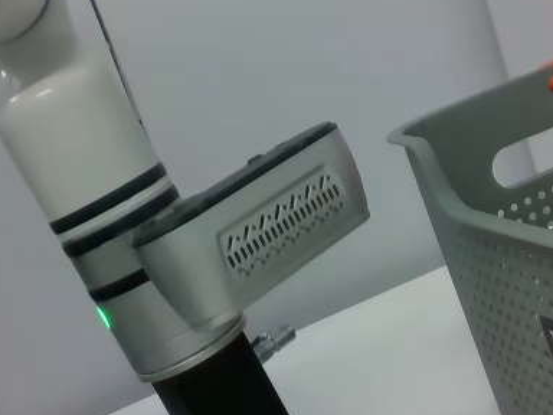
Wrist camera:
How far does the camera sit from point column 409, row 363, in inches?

about 26.4 inches

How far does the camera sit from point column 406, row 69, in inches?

about 33.7 inches

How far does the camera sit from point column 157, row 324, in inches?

about 15.8 inches

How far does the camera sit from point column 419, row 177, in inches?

about 18.9 inches

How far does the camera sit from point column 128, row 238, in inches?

about 15.8 inches

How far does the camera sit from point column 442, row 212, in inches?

about 18.0 inches

